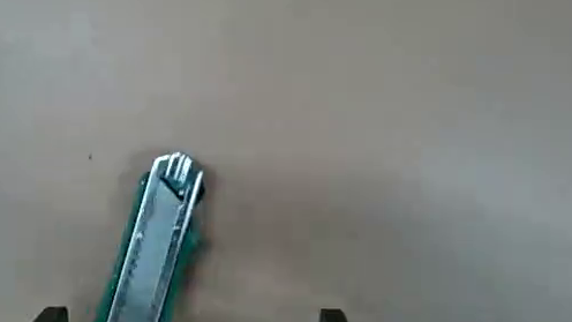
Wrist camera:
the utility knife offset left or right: left 2.3 cm
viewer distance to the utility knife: 18.2 cm
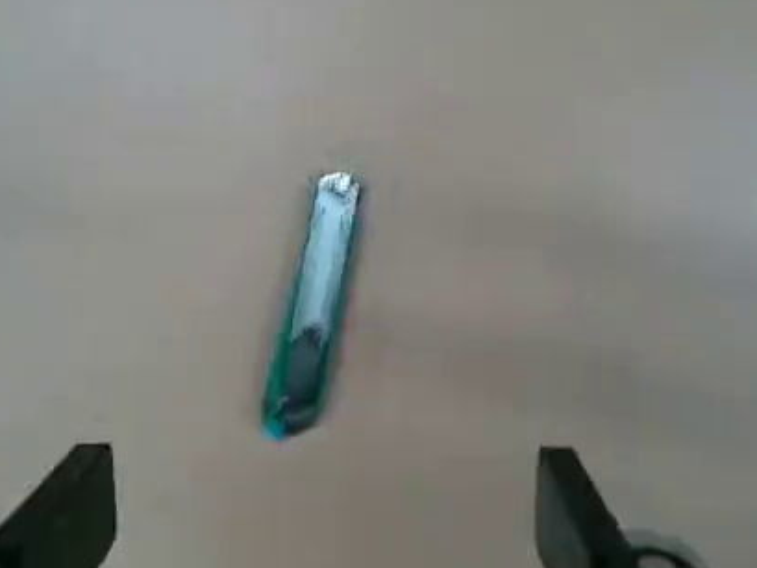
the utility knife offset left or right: left 3.2 cm
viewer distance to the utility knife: 43.8 cm
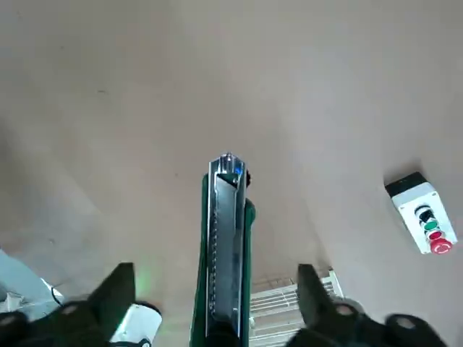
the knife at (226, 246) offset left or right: right 0.4 cm
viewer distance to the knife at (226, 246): 16.9 cm
